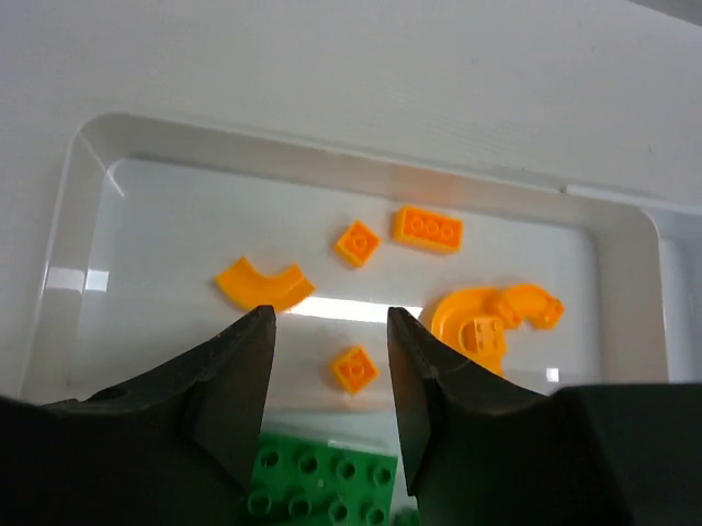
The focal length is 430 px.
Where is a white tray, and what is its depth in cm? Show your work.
Position in the image: (167, 202)
Edge pixels: (49, 257), (661, 274)
Apparent span = √((661 − 49)² + (274 − 257)²) = 612 px
Physical span ≈ 26.4 cm
Distance from the camera = focal length × physical span ÷ apparent span = 430 × 26.4 ÷ 612 = 18.5 cm
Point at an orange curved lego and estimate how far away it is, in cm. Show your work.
Position in the image: (245, 285)
Edge pixels: (215, 280), (310, 292)
Apparent span = √((310 − 215)² + (292 − 280)²) = 96 px
Physical span ≈ 4.1 cm
Distance from the camera = focal length × physical span ÷ apparent span = 430 × 4.1 ÷ 96 = 18.4 cm
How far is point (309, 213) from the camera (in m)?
0.200
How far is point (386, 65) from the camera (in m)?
0.230
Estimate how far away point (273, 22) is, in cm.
21.5
